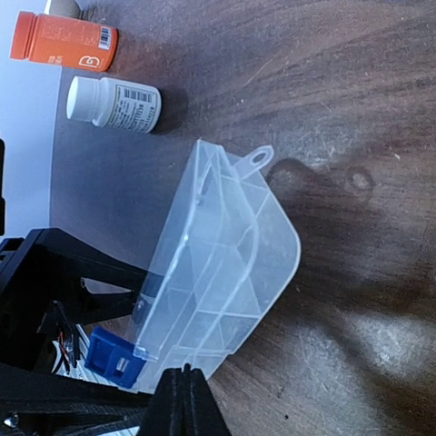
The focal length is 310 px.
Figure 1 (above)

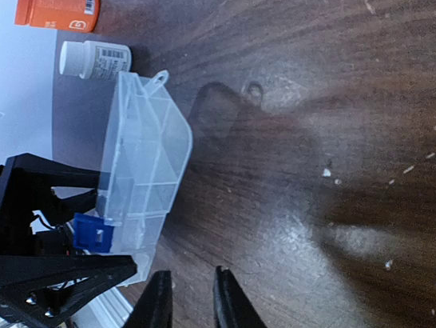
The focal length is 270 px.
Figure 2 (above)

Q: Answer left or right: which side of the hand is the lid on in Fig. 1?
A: Left
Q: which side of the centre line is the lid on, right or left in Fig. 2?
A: Left
